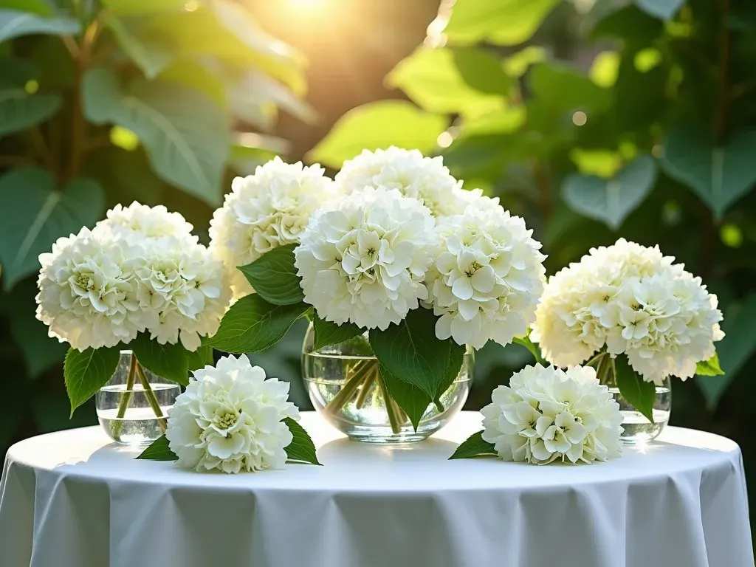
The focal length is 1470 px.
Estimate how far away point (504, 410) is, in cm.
147.2
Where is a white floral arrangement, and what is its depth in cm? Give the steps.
Pixel: (379, 268)
Edge pixels: (211, 233), (537, 300)
Size in the image = sqrt((537 - 211)**2 + (300 - 233)**2) = 333 px
Actual size ~ 33.2 cm
Depth = focal length * actual size / size in the image = 1470 * 33.2 / 333 = 146.6 cm
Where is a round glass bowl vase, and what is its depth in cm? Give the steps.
Pixel: (368, 396)
Edge pixels: (303, 373), (451, 417)
Size in the image = sqrt((451 - 303)**2 + (417 - 373)**2) = 154 px
Actual size ~ 16.7 cm
Depth = focal length * actual size / size in the image = 1470 * 16.7 / 154 = 159.4 cm
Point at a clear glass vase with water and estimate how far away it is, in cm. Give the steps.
Pixel: (134, 403)
Edge pixels: (131, 351), (131, 444)
Size in the image = 444 - 351 = 93 px
Actual size ~ 10.1 cm
Depth = focal length * actual size / size in the image = 1470 * 10.1 / 93 = 159.6 cm
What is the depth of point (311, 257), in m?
1.453
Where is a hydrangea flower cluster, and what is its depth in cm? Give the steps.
Pixel: (131, 283)
Edge pixels: (39, 287), (224, 277)
Size in the image = sqrt((224 - 39)**2 + (287 - 277)**2) = 185 px
Actual size ~ 19.3 cm
Depth = focal length * actual size / size in the image = 1470 * 19.3 / 185 = 153.4 cm
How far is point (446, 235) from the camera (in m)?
1.468
